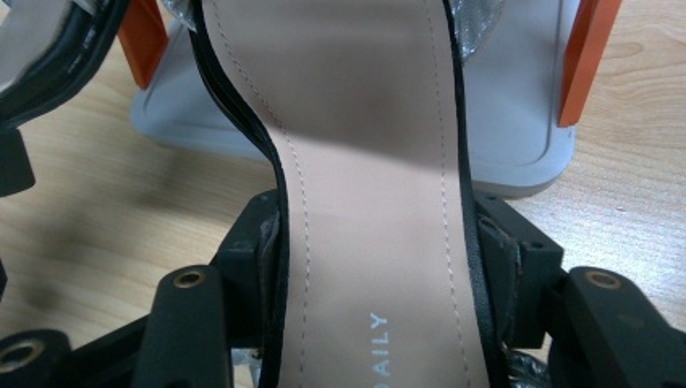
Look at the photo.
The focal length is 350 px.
How far is the spot at pixel x=448, y=107 from me, looking through this camera? about 89 millimetres
Guess how far the spot at pixel x=185, y=285 is from the lens. about 65 millimetres
So which is further, the spot at pixel x=486, y=340 or the spot at pixel x=544, y=207? the spot at pixel x=544, y=207
From this vantage point, how far off is the spot at pixel x=76, y=44? about 115 millimetres
Distance of the spot at pixel x=277, y=63 from the lens? about 90 millimetres
What distance is the spot at pixel x=439, y=25 from the camera at? about 93 millimetres
